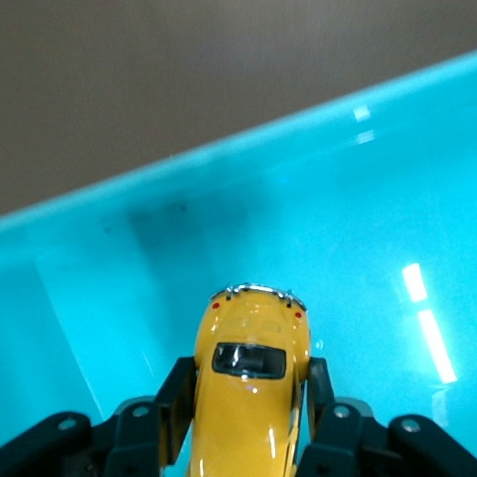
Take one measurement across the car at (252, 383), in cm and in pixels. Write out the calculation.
Real size ≈ 3.9 cm
Endpoints: (196, 380), (301, 386)
Size in the image = √((301 - 196)² + (386 - 380)²) = 105 px
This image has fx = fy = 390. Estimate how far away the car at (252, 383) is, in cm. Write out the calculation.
Depth = focal length · real size / size in the image = 390 · 3.9 / 105 = 14.5 cm
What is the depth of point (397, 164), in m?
0.217
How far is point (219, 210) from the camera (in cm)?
22.4
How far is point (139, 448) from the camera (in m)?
0.093
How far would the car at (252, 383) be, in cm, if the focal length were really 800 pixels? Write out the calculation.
Depth = focal length · real size / size in the image = 800 · 3.9 / 105 = 29.7 cm
